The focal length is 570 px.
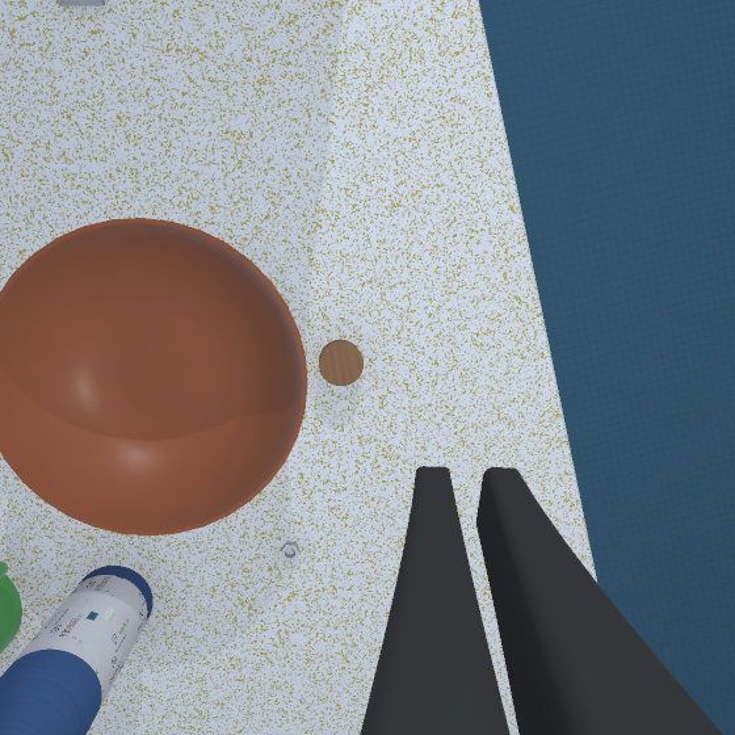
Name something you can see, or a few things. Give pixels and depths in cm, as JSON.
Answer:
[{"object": "cylinder", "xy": [340, 362], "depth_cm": 41.1}, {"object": "nut", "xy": [290, 555], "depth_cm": 44.6}, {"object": "bottle", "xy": [75, 656], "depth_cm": 33.6}, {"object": "bowl", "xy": [147, 377], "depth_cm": 41.9}]

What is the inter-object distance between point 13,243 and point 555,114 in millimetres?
1019

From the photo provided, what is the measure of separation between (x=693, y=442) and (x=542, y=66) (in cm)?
82.8

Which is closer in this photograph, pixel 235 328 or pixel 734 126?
pixel 235 328

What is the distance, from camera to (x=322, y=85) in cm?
40.7

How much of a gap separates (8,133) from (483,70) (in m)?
0.336

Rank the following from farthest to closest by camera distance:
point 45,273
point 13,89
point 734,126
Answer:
point 734,126
point 13,89
point 45,273

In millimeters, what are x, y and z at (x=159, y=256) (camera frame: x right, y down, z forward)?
(-139, -74, 384)

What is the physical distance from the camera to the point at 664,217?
3.787 feet

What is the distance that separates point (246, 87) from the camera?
0.403m

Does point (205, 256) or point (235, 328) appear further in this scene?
point (235, 328)

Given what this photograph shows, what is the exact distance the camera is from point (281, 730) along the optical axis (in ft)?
1.533

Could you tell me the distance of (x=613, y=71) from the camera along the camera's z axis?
1.110 m

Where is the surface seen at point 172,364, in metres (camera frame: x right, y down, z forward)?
(-0.142, -0.002, 0.419)

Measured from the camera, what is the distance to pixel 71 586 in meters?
0.438

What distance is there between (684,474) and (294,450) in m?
1.091

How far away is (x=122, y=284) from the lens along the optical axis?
0.397 m

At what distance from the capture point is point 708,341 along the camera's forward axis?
1.195m
